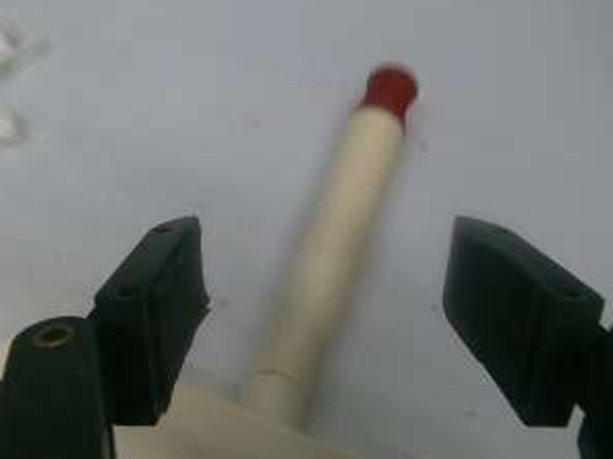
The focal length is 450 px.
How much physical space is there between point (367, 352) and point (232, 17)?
167 millimetres

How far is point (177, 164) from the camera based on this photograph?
17.4 cm

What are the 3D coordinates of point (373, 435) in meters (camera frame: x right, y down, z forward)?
(0.021, 0.064, 0.139)

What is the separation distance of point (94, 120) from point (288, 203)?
0.09m

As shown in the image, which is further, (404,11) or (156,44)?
(404,11)

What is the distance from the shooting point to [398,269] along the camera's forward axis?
166 millimetres

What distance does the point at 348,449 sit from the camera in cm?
13.6

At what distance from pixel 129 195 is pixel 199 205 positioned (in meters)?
0.03

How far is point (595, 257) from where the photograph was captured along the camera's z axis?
0.592 ft

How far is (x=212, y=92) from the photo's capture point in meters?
0.19

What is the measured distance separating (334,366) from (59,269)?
0.10 m

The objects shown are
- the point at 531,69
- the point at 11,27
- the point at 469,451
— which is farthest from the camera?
the point at 531,69

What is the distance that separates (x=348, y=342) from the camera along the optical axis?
15.1 cm

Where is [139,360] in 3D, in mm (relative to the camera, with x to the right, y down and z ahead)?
(-26, 20, 68)

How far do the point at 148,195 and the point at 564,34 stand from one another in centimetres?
22.8

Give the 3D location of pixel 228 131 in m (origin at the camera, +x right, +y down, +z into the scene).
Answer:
(-0.032, -0.040, 0.184)

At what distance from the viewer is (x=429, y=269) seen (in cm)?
16.8

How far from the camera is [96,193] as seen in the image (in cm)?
16.3

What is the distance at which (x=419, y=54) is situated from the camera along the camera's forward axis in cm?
22.0

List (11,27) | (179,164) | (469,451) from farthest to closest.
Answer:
(11,27) → (179,164) → (469,451)

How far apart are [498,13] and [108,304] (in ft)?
0.83

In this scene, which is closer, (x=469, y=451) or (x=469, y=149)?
(x=469, y=451)
